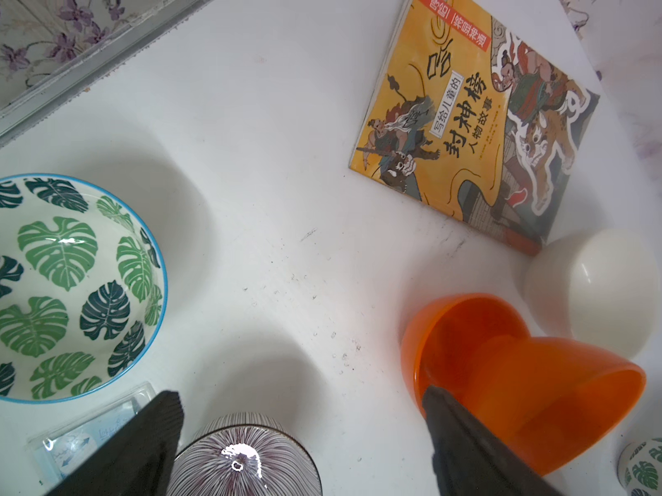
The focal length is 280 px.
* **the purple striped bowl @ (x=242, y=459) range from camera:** 8.6 inches
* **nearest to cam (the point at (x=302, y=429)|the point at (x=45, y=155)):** The point at (x=45, y=155)
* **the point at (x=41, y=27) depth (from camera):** 7.4 inches
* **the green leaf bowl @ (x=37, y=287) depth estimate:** 6.8 inches
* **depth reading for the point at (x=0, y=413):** 7.0 inches
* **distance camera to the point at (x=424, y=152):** 10.6 inches
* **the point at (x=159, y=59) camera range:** 8.0 inches
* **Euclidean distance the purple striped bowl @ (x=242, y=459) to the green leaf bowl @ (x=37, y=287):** 7.6 inches
